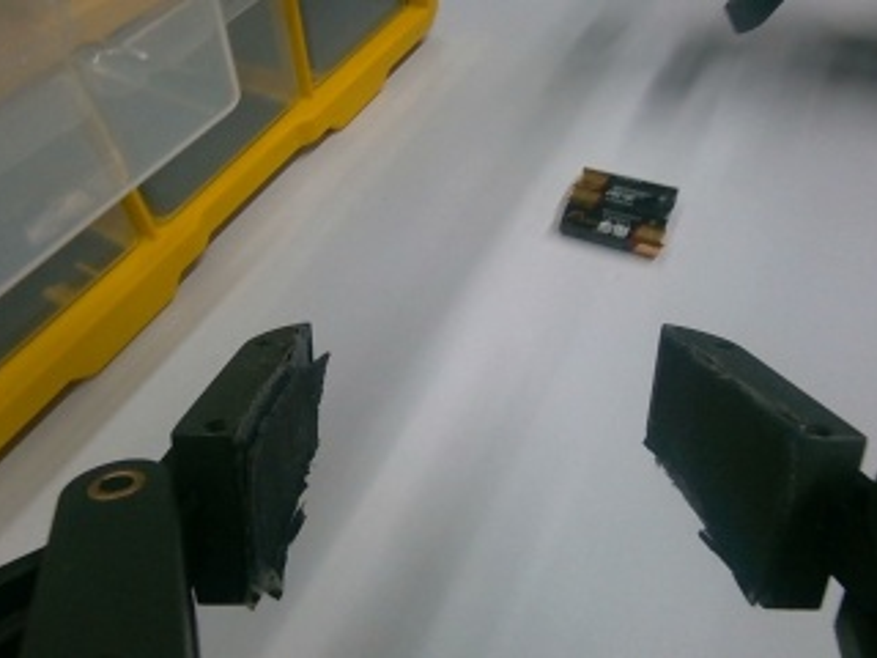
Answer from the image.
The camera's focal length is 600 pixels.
Ignore everything else; how wide is the black-and-copper battery? Answer in cm.
=> 4.7 centimeters
Distance of the organizer near (58, 308) from the lens? Answer in cm.
=> 23.3 centimeters
how far away is the black-and-copper battery near (615, 212) from the organizer near (58, 308)
Answer in cm.
=> 25.0 centimeters
